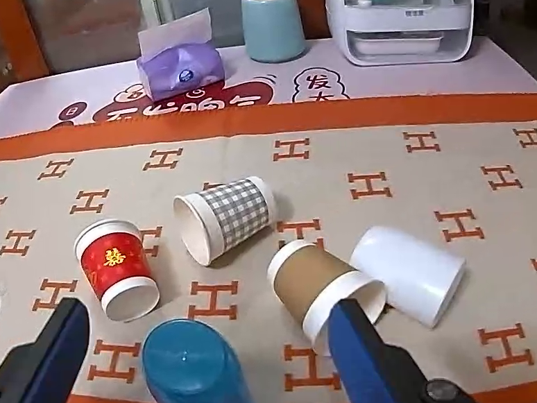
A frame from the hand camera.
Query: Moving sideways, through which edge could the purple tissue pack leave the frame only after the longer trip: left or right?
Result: Right.
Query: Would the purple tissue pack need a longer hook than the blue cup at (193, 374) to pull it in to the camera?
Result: Yes.
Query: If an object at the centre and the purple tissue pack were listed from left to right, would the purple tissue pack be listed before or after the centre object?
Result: Before.
